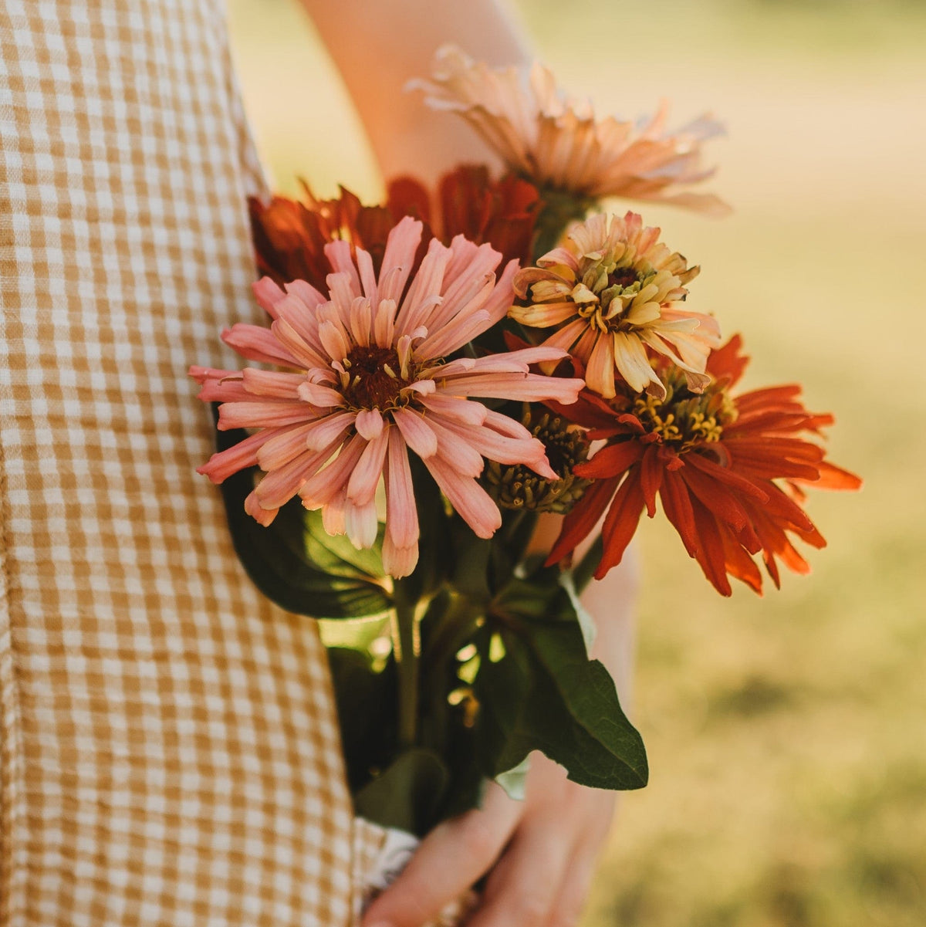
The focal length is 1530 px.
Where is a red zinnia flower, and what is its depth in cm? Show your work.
Position in the image: (704, 471)
Edges: (576, 469), (860, 480)
Size in pixels = sqrt((860 - 576)^2 + (480 - 469)^2) = 284 px
Physical size: about 6.6 cm
Depth = focal length * physical size / size in pixels = 1530 * 6.6 / 284 = 35.6 cm
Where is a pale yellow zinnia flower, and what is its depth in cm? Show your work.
Position in the image: (572, 134)
Edges: (413, 82), (728, 207)
Size in pixels = sqrt((728 - 413)^2 + (207 - 82)^2) = 339 px
Physical size: about 8.8 cm
Depth = focal length * physical size / size in pixels = 1530 * 8.8 / 339 = 39.7 cm
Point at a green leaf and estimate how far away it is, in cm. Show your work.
Position in the image: (552, 692)
Edges: (505, 590), (597, 787)
Size in pixels = sqrt((597 - 505)^2 + (787 - 590)^2) = 217 px
Physical size: about 5.4 cm
Depth = focal length * physical size / size in pixels = 1530 * 5.4 / 217 = 38.1 cm
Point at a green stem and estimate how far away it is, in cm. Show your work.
Position in the image: (406, 664)
Edges: (400, 582), (410, 745)
Size in pixels = sqrt((410 - 400)^2 + (745 - 582)^2) = 163 px
Physical size: about 4.3 cm
Depth = focal length * physical size / size in pixels = 1530 * 4.3 / 163 = 40.4 cm
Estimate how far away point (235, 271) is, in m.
0.400
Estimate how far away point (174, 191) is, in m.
0.393
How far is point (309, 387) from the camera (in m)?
0.328
